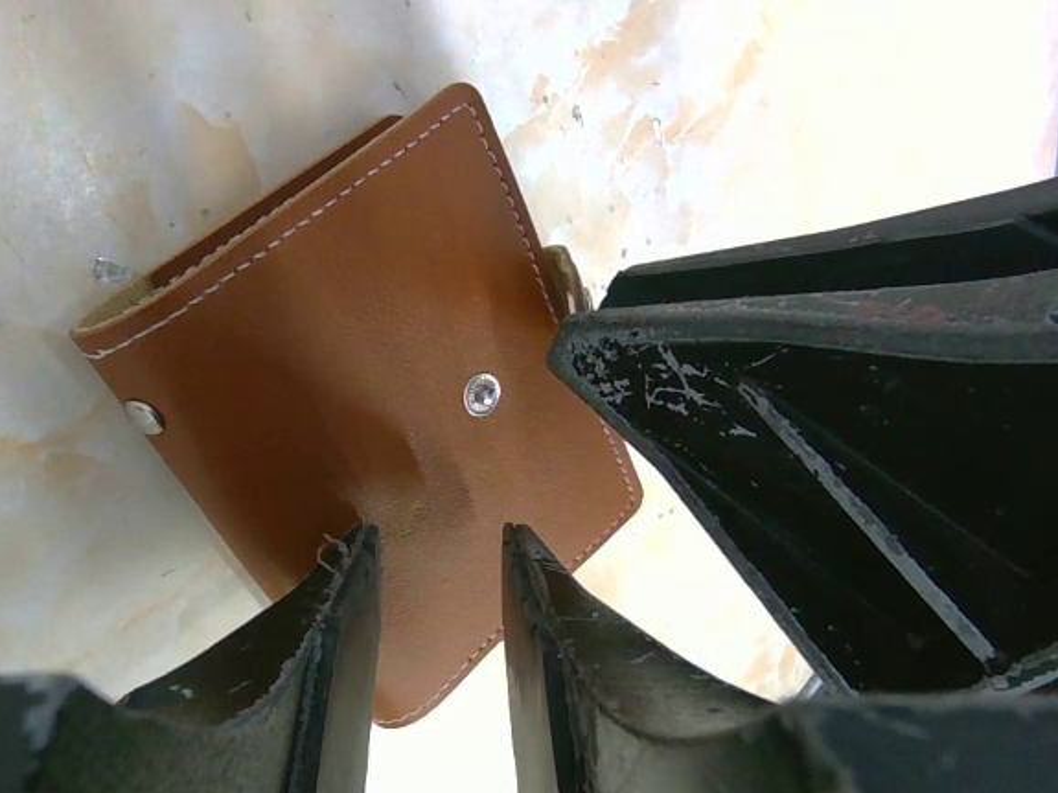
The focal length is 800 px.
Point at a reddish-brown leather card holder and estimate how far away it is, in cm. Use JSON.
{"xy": [302, 341], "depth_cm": 12.9}
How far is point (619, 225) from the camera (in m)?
0.198
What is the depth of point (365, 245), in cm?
13.1
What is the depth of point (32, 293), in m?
0.117
